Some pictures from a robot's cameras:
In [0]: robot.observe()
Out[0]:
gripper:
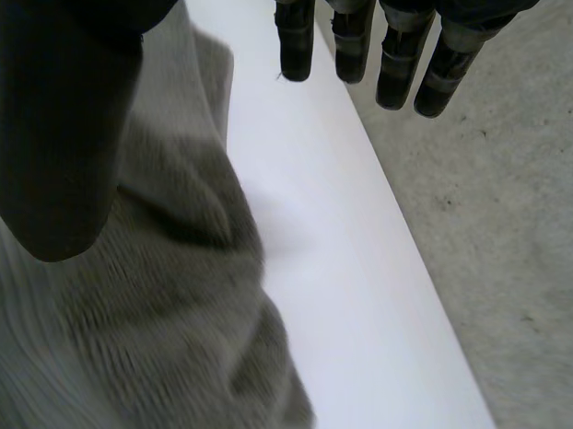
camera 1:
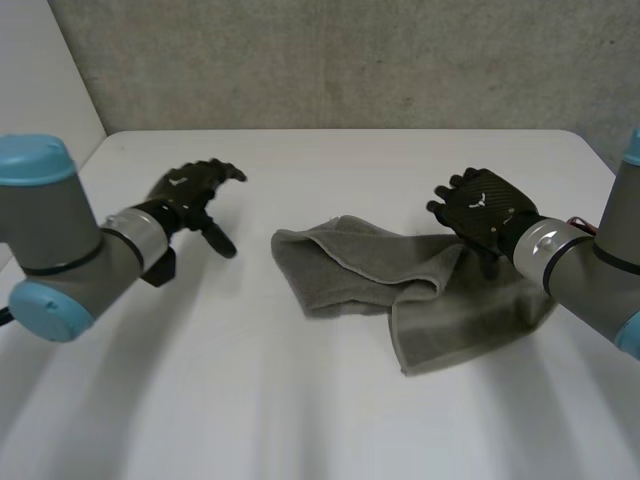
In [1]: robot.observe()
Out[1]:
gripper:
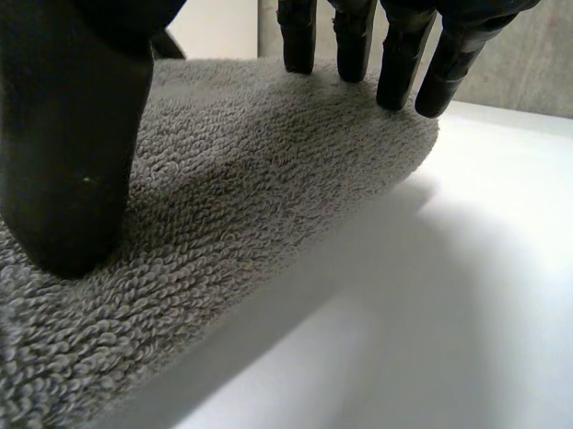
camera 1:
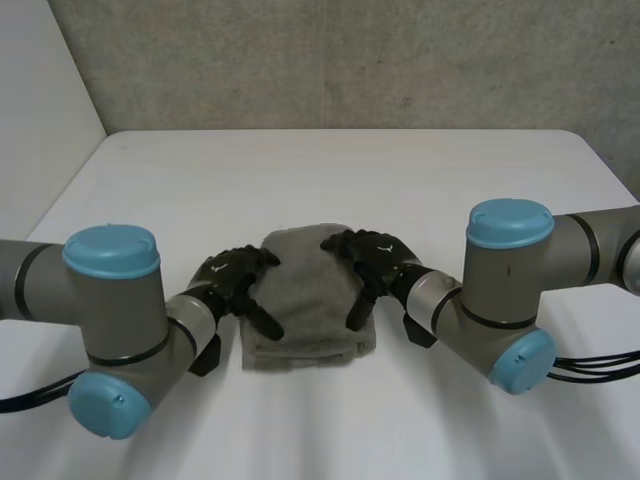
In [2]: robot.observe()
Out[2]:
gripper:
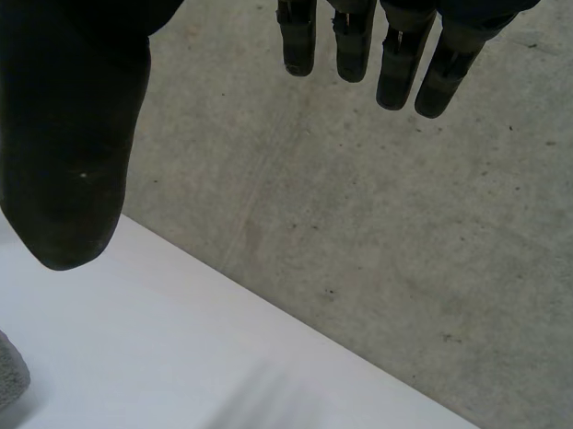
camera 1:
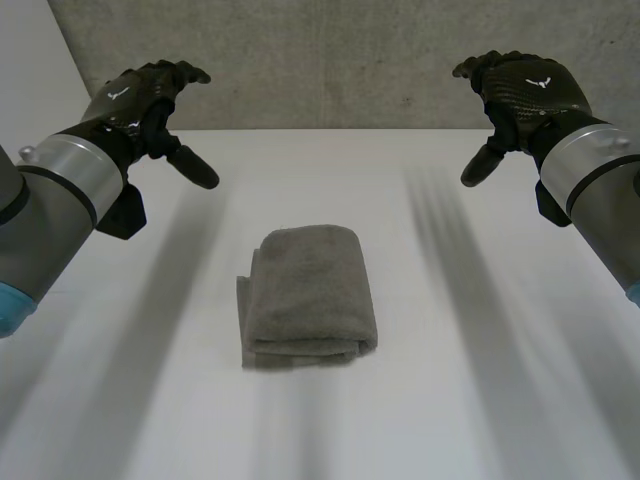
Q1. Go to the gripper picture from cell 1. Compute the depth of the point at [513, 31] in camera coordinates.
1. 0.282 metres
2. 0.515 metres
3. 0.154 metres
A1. 2.

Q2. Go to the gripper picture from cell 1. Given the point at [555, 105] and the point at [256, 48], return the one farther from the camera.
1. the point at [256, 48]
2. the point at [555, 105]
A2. 1.

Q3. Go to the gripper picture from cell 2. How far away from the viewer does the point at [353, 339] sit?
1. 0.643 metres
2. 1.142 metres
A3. 1.

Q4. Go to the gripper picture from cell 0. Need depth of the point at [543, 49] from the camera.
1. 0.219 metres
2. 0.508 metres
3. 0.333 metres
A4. 2.

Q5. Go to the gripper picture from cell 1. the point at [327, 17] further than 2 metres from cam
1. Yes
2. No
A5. 2.

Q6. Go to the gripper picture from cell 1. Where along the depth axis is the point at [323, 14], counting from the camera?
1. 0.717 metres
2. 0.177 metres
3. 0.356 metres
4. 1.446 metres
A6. 1.

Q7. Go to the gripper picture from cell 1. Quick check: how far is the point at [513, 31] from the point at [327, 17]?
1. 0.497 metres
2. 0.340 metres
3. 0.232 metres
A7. 2.

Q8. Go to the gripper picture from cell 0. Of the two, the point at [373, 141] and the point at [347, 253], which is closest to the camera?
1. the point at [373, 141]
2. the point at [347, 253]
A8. 2.

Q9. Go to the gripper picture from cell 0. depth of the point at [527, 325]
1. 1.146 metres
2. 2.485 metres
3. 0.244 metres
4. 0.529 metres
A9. 4.

